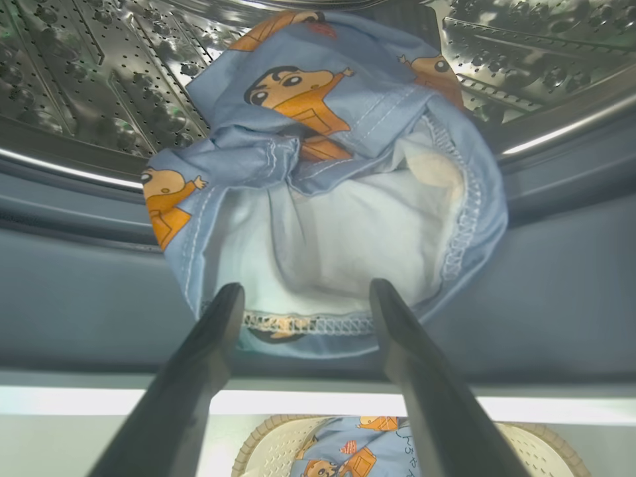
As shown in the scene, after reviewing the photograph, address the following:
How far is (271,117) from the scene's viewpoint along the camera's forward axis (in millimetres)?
138

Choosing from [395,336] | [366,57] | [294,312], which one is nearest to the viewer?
[395,336]

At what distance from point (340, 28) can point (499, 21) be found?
7.08 inches

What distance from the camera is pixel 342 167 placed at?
0.428 feet

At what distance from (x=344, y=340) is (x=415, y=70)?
0.152 m

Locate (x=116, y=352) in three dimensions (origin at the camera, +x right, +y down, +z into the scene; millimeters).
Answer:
(-73, 41, 114)

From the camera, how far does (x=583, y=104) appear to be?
0.374 ft

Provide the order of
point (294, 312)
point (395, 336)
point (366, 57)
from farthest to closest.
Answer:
point (366, 57)
point (294, 312)
point (395, 336)

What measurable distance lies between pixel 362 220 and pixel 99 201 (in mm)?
117

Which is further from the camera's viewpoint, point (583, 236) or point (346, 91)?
point (346, 91)

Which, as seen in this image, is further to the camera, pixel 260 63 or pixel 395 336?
pixel 260 63

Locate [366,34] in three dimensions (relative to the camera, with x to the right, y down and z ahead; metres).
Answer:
(0.026, -0.112, 0.172)

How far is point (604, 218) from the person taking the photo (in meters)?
0.095

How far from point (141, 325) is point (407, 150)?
121 millimetres

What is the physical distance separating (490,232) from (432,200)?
2.2 cm

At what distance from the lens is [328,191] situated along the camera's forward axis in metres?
0.130

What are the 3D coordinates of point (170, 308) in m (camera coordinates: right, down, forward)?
(-0.059, 0.028, 0.128)

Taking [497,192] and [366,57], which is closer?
[497,192]

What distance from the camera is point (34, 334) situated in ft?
0.346

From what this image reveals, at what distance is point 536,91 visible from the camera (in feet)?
0.752

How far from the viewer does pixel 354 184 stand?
0.417 feet

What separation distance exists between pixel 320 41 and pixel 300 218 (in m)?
0.087

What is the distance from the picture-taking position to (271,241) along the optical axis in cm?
12.3
